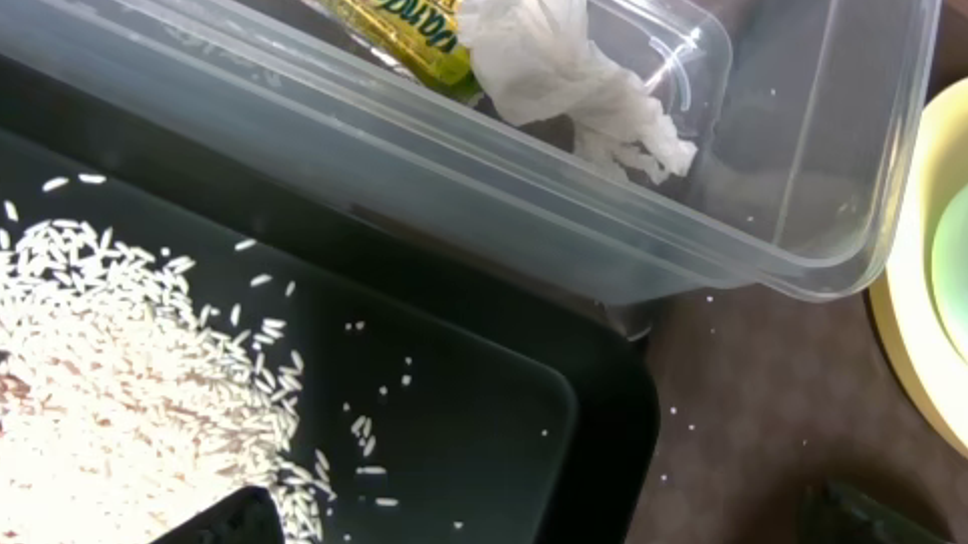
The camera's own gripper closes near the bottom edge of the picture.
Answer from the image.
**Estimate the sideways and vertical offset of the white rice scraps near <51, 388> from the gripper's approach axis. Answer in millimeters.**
The in-plane displacement from the gripper axis to the white rice scraps near <51, 388> amounts to 130 millimeters left and 29 millimeters down.

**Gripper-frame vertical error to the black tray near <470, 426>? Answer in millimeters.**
The TCP, moving up or down in the tool frame to center on the black tray near <470, 426>, needs to go 58 millimeters down.

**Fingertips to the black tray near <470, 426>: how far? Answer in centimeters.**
Approximately 11.4 centimeters.

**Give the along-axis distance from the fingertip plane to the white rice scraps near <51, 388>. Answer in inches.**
The white rice scraps near <51, 388> is 2.9 inches ahead.

